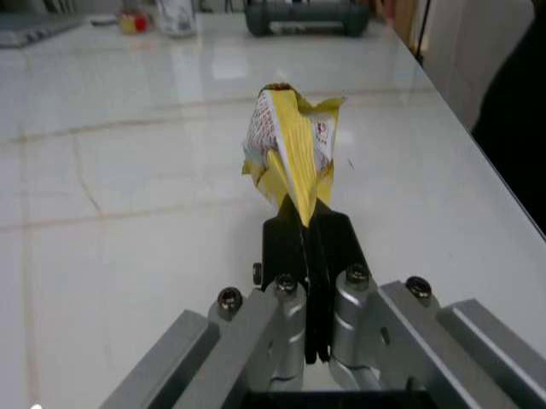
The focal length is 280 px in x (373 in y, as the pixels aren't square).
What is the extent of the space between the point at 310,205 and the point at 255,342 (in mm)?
63

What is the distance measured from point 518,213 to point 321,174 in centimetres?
14.6

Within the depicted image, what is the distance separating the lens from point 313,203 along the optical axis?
0.12m

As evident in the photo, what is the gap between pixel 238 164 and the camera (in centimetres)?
22.4

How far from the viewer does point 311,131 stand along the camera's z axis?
0.13m

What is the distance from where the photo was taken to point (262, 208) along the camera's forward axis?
0.19m

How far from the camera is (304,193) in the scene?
0.399 feet

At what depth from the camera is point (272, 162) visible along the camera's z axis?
13.1cm

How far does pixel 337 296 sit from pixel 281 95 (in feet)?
0.25

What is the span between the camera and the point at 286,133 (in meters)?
0.13

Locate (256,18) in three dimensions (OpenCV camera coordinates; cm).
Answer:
(-2.3, -22.5, 44.7)

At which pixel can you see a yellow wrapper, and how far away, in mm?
[289,151], 126 mm

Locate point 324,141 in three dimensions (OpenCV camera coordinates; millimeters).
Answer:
(27, -23, 136)

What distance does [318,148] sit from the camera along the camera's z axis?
13.4 centimetres

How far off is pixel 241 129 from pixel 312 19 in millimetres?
265
